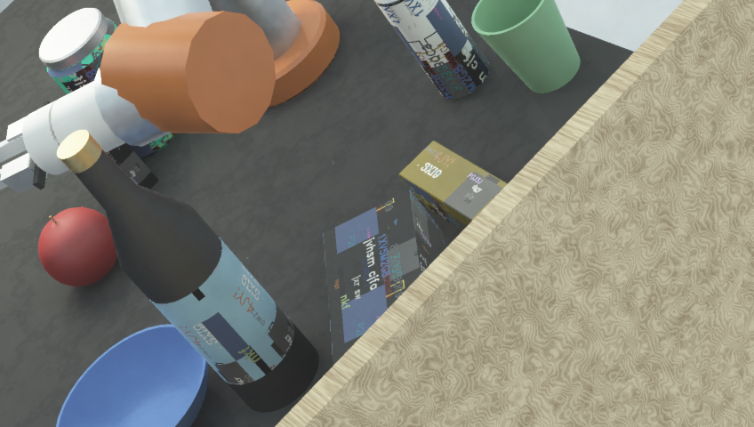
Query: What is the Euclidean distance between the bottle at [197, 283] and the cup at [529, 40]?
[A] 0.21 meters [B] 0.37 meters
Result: B
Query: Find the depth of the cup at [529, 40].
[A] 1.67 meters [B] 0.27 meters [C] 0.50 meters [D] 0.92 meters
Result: A
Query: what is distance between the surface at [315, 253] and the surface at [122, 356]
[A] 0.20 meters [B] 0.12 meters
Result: A
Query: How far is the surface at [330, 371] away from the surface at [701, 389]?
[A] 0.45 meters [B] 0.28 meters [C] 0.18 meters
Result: B
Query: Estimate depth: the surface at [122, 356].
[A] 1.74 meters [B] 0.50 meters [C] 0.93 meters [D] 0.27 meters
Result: A
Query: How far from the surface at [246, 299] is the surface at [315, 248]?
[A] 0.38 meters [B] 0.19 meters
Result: B
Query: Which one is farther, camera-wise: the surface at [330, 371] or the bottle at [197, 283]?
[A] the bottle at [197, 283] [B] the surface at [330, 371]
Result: A
